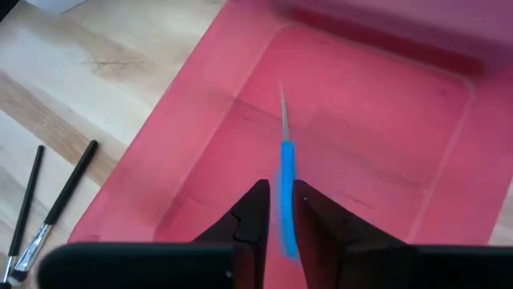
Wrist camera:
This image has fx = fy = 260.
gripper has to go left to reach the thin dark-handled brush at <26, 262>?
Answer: yep
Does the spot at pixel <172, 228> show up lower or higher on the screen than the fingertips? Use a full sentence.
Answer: In the photo, the spot at pixel <172, 228> appears lower than the fingertips.
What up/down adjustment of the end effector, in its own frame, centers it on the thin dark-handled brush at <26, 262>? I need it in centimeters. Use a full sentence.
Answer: The gripper's vertical error to the thin dark-handled brush at <26, 262>, expressed in its own frame, is 12.1cm down.
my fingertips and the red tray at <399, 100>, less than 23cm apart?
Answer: yep
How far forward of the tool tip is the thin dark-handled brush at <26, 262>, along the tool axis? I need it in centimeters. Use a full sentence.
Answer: Looking down the gripper's axis, the fingertips are behind the thin dark-handled brush at <26, 262> by 8.2cm.
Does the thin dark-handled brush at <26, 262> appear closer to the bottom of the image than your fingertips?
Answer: Yep.
